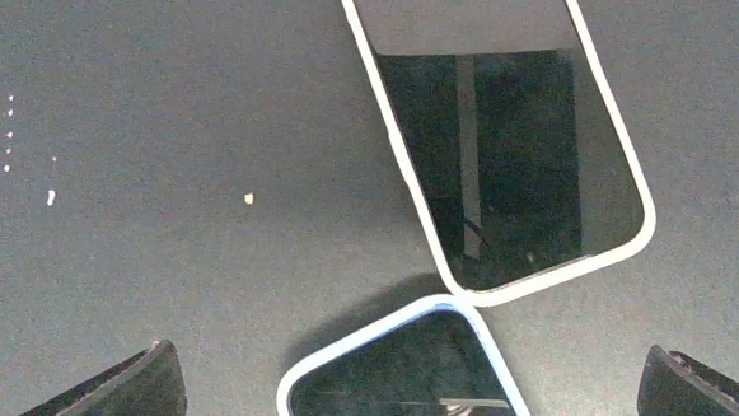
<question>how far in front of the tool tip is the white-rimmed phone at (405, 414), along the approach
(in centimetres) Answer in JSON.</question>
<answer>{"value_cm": 4.9}</answer>
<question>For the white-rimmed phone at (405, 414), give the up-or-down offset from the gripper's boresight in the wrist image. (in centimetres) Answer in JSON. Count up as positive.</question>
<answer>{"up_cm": -6.4}</answer>
